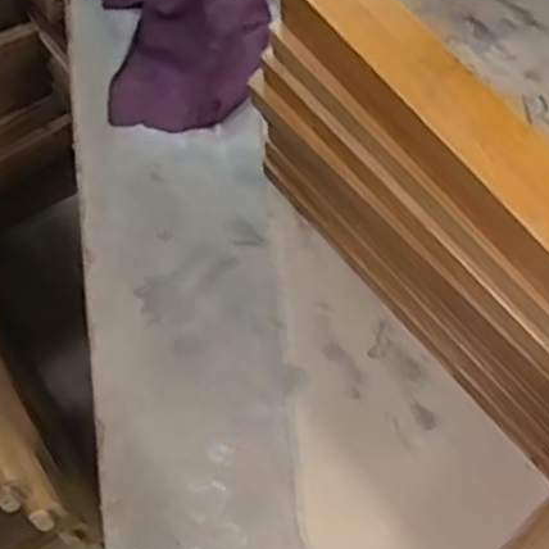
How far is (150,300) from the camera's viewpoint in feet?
2.319

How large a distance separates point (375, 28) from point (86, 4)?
45.9 cm

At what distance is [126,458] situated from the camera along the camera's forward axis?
0.647 m

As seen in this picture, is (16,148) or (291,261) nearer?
(291,261)

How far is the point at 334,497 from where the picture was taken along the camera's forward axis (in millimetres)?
613

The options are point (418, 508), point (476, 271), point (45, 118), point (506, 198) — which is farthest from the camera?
point (45, 118)

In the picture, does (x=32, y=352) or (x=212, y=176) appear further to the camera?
(x=32, y=352)

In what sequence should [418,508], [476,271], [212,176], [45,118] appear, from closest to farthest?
[476,271], [418,508], [212,176], [45,118]

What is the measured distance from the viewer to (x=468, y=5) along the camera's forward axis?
0.836 metres

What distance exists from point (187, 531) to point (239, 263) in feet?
0.819

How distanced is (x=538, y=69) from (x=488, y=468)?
1.396 feet

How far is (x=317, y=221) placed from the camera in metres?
0.697

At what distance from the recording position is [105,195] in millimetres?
756

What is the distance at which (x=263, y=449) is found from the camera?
642 mm

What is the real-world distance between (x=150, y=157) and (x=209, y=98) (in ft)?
0.277

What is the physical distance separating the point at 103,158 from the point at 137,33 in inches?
5.61

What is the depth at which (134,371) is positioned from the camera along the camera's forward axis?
2.229 feet

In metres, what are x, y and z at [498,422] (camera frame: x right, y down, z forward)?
(0.191, 0.126, 0.626)

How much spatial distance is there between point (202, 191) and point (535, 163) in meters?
0.375

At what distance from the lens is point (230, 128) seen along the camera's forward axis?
0.781 meters

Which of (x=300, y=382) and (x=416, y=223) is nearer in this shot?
(x=416, y=223)

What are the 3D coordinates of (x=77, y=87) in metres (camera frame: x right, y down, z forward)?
(-0.201, -0.189, 0.808)

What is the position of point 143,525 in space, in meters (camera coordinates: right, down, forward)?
(-0.111, 0.212, 0.623)
